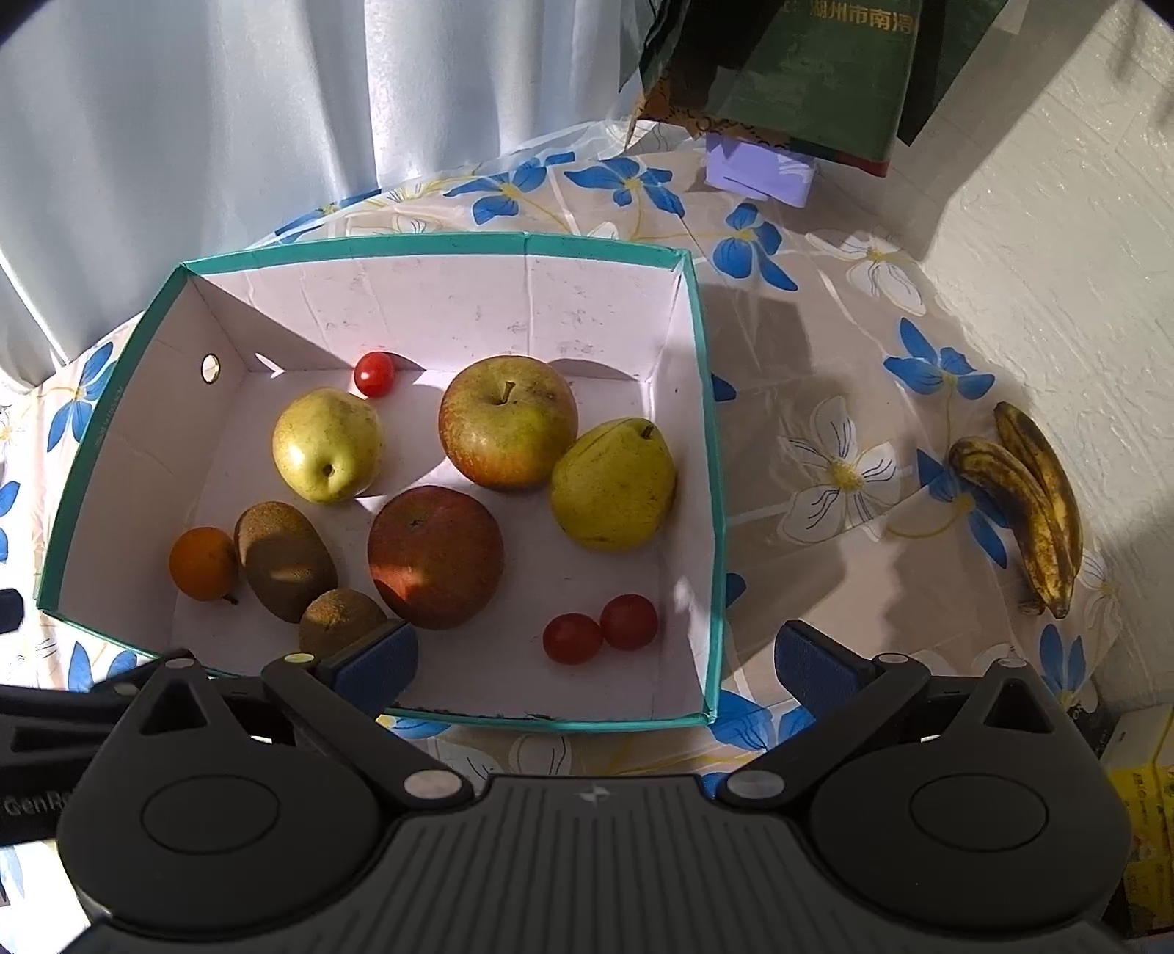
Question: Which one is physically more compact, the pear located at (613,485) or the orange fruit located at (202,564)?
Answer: the orange fruit

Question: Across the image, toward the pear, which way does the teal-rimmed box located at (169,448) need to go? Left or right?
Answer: right

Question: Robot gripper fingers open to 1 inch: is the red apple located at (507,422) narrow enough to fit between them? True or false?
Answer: false

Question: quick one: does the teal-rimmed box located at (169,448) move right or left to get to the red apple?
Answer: right

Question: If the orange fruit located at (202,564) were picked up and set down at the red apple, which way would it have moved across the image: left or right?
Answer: right

